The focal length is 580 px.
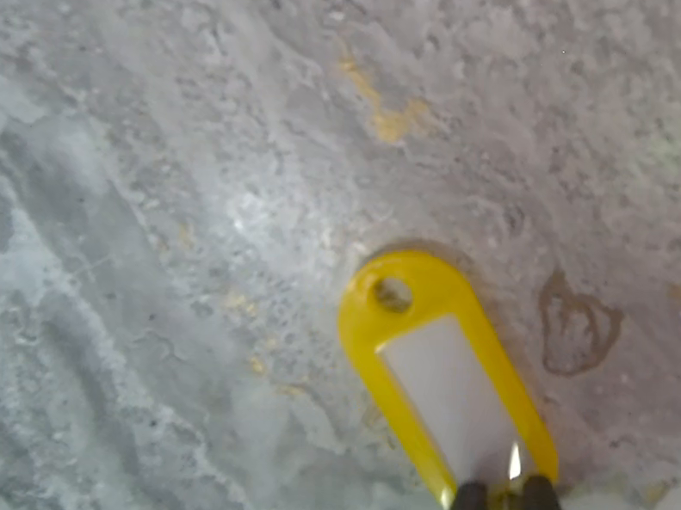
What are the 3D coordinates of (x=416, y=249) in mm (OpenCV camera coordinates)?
(12, -1, 89)

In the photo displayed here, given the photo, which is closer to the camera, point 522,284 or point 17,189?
point 522,284

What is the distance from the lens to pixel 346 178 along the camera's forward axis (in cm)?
8.8

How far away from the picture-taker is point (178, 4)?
0.285 ft

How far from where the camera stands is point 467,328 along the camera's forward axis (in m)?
0.089

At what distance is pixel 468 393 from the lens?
0.093 m

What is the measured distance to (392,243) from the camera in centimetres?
9.0

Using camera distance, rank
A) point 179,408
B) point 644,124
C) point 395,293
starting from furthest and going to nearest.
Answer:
point 179,408
point 395,293
point 644,124

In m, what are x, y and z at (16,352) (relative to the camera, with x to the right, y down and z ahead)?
(-0.051, 0.014, 0.119)

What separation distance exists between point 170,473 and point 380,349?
0.047m

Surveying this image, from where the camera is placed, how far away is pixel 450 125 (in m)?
0.080

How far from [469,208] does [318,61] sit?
29mm

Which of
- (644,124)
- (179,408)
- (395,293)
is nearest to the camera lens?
(644,124)

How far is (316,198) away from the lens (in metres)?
0.091

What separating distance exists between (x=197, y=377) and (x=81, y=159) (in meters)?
0.037

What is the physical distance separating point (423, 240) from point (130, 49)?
0.161 ft

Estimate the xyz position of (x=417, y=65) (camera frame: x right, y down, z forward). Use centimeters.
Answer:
(1.1, -2.5, 7.9)

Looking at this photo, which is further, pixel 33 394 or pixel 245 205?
pixel 33 394

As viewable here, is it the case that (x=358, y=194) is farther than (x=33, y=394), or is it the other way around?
(x=33, y=394)

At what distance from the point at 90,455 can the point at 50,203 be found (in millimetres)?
44

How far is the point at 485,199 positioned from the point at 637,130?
0.023 meters

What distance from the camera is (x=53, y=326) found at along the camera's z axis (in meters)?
0.115

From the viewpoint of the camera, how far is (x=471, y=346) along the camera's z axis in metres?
0.090
